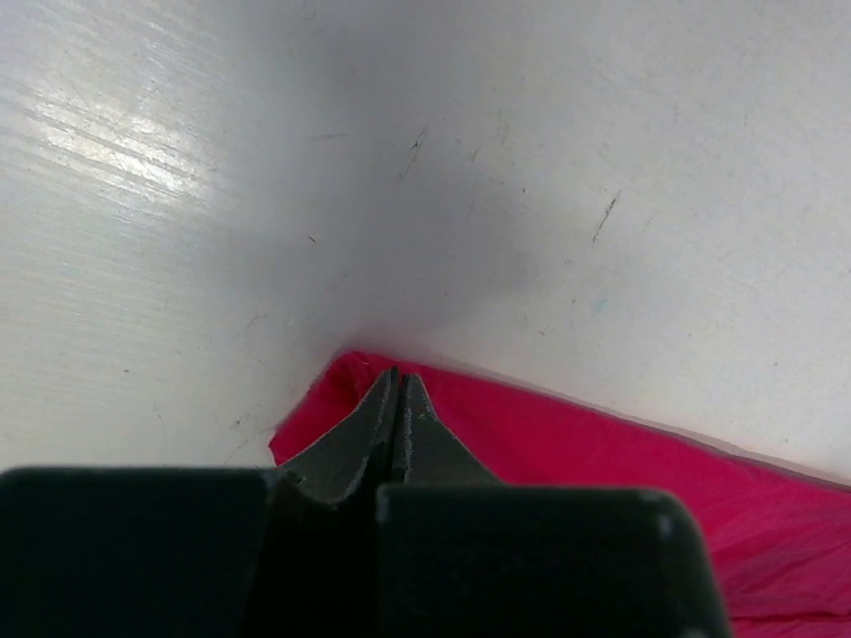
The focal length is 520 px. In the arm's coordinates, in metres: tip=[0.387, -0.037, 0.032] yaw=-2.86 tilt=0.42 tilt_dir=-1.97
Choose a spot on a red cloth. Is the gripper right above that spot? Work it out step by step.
Red cloth: pixel (775, 528)
Where the gripper would land: (388, 344)
Gap right in the picture ≈ 0.226 m
Gap up in the picture ≈ -0.168 m
Picture right, in the arm's axes = (cos(yaw), sin(yaw)) = (cos(-2.86), sin(-2.86)) = (-0.961, -0.278)
Picture up, in the arm's axes = (-sin(yaw), cos(yaw)) = (0.278, -0.961)
Move = gap right × picture right + gap up × picture up = 0.226 × (-0.961, -0.278) + (-0.168) × (0.278, -0.961) = (-0.264, 0.099) m
New position = tip + move = (0.387, -0.037) + (-0.264, 0.099) = (0.123, 0.062) m
Length of the move = √((-0.264)² + 0.099²) = 0.282 m
Lined up (within 0.02 m)? 0.282 ≥ 0.02, so no
